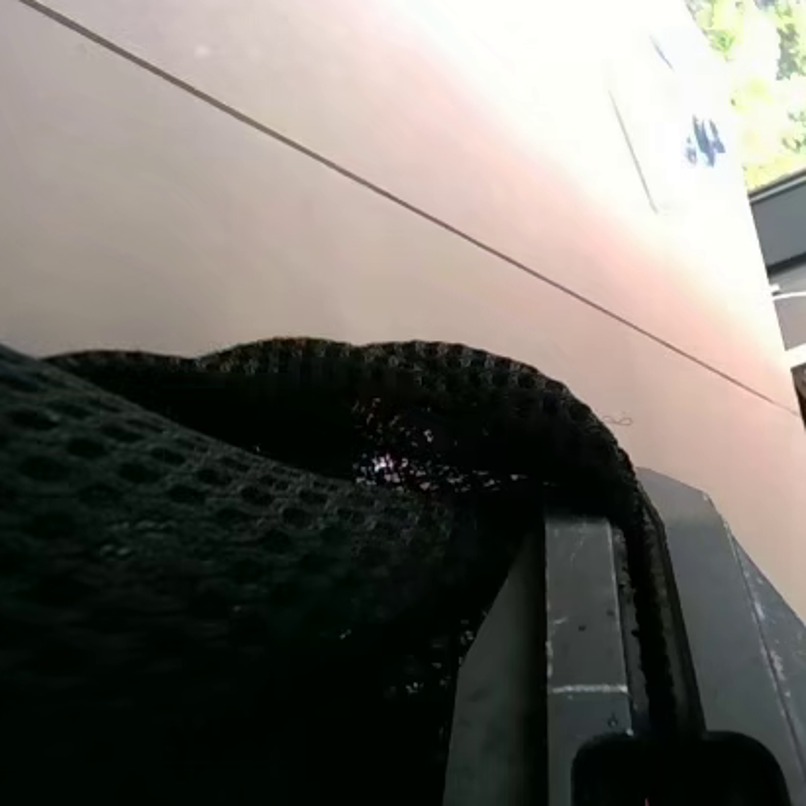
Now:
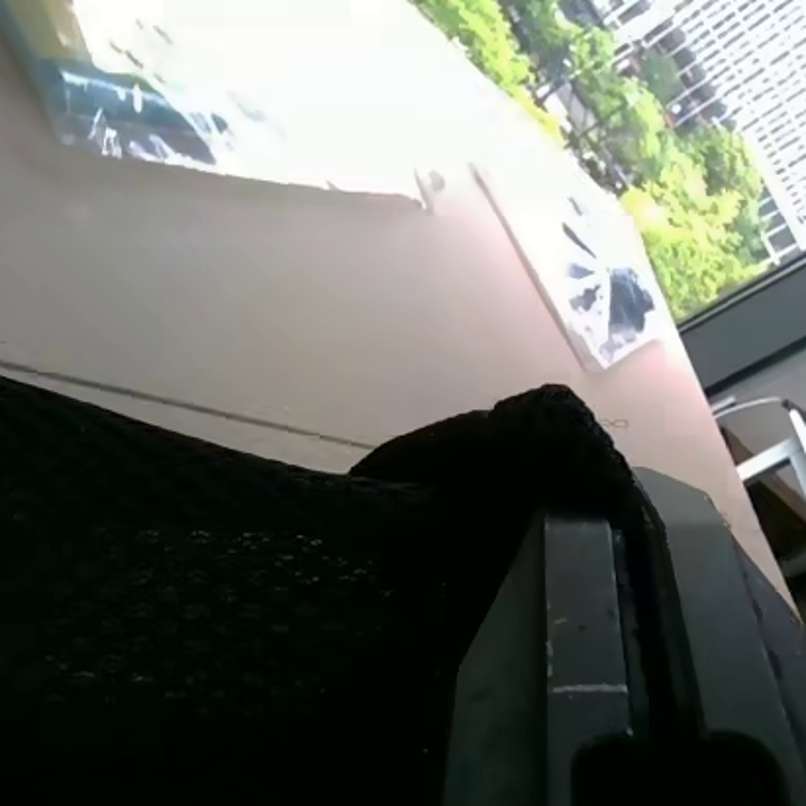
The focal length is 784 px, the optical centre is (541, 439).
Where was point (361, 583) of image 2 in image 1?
moved
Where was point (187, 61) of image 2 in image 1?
out of view
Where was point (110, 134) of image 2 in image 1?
out of view
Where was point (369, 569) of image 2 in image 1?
moved
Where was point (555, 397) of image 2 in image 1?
on the gripper
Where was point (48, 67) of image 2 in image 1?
out of view
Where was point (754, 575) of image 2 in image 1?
on the gripper
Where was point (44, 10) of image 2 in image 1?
out of view
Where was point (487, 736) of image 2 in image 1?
on the gripper
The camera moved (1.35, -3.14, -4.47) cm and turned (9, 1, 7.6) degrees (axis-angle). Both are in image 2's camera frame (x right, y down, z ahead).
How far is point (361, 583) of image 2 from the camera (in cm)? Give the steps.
Same point in image 1: it moved, so can't triangulate
Estimated depth ≈ 10.1 cm
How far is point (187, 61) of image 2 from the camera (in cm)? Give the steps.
Same point in image 1: out of view, so can't triangulate
Estimated depth ≈ 29.2 cm
